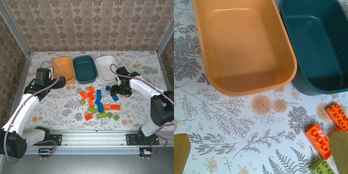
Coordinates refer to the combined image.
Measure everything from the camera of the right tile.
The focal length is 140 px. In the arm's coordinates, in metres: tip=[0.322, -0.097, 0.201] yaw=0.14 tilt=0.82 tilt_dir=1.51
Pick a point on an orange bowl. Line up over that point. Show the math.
Orange bowl: at (245, 47)
Spot straight below the gripper: (238, 138)
Gap right in the image ~ 0.008 m
Gap up in the image ~ 0.198 m
Image right, in the arm's axes = (cos(yaw), sin(yaw)) = (cos(0.14), sin(0.14)) = (0.990, 0.140)
Image up, in the arm's axes = (-sin(yaw), cos(yaw)) = (-0.140, 0.990)
Move = gap right * image right + gap up * image up = 0.008 * (0.990, 0.140) + 0.198 * (-0.140, 0.990) = (-0.020, 0.197) m
Goal = tip + move = (0.322, -0.097) + (-0.020, 0.197) = (0.302, 0.100) m
Length of the move = sqrt((-0.020)**2 + 0.197**2) = 0.198 m
Lined up to begin with (within 0.02 m)? 0.198 >= 0.02, so no
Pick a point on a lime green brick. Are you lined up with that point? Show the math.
Lime green brick: at (321, 168)
Spot straight below the gripper: (238, 138)
Gap right in the image ~ 0.152 m
Gap up in the image ~ -0.052 m
Image right, in the arm's axes = (cos(yaw), sin(yaw)) = (cos(0.14), sin(0.14)) = (0.990, 0.140)
Image up, in the arm's axes = (-sin(yaw), cos(yaw)) = (-0.140, 0.990)
Move = gap right * image right + gap up * image up = 0.152 * (0.990, 0.140) + (-0.052) * (-0.140, 0.990) = (0.158, -0.030) m
Goal = tip + move = (0.322, -0.097) + (0.158, -0.030) = (0.480, -0.127) m
Length of the move = sqrt(0.158**2 + (-0.030)**2) = 0.161 m
Lined up (within 0.02 m)? 0.161 >= 0.02, so no
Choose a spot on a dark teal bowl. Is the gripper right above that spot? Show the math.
Dark teal bowl: at (324, 47)
Spot straight below the gripper: (238, 138)
Gap right in the image ~ 0.218 m
Gap up in the image ~ 0.225 m
Image right, in the arm's axes = (cos(yaw), sin(yaw)) = (cos(0.14), sin(0.14)) = (0.990, 0.140)
Image up, in the arm's axes = (-sin(yaw), cos(yaw)) = (-0.140, 0.990)
Move = gap right * image right + gap up * image up = 0.218 * (0.990, 0.140) + 0.225 * (-0.140, 0.990) = (0.184, 0.253) m
Goal = tip + move = (0.322, -0.097) + (0.184, 0.253) = (0.506, 0.156) m
Length of the move = sqrt(0.184**2 + 0.253**2) = 0.313 m
Lined up (within 0.02 m)? 0.313 >= 0.02, so no
